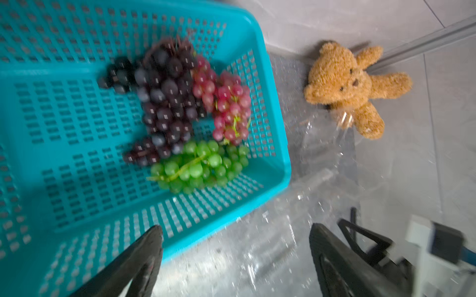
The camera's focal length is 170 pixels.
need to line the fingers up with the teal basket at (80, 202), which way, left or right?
The teal basket? left.
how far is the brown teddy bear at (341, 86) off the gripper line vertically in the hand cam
Go 19 mm up.
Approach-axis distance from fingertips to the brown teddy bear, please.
I'd say 365 mm.
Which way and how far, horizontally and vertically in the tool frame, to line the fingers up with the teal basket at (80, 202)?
It's 200 mm to the left and 72 mm down.
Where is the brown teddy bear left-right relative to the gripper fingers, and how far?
Just about 258 mm to the right.
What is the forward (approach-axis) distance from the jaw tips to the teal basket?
94 mm along the approach axis.
